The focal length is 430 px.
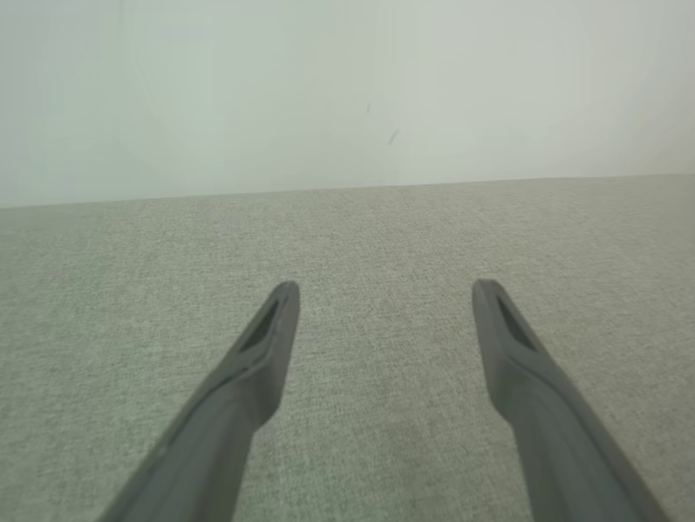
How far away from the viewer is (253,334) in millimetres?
90

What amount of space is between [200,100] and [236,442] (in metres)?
0.448

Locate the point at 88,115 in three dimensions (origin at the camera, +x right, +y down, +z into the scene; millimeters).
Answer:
(-253, -143, 437)

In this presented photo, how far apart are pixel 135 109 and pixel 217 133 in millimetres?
80

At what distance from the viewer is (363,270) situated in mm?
232

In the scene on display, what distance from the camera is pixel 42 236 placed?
262 millimetres

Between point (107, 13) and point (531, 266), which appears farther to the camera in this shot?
point (107, 13)

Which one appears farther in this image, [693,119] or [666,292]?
[693,119]

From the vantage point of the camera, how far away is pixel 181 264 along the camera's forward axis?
234mm

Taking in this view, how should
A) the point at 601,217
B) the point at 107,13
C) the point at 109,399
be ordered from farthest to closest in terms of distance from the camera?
the point at 107,13
the point at 601,217
the point at 109,399

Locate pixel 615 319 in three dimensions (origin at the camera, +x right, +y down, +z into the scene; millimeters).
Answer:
(137, 30, 203)

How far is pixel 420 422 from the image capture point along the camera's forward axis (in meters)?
0.151

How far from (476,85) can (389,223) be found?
326 millimetres

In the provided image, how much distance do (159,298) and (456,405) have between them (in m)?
0.144

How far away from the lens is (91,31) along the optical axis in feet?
1.328

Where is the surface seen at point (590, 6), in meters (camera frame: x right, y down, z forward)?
(0.300, -0.315, 0.503)

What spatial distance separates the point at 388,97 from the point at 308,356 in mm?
403

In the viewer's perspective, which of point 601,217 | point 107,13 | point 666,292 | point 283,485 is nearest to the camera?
point 283,485

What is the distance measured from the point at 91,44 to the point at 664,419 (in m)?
0.516

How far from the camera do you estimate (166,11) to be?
1.352 ft

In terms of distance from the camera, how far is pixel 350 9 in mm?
447

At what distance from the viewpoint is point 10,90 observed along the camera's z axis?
1.347ft

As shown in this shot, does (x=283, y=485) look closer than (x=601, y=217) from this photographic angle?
Yes
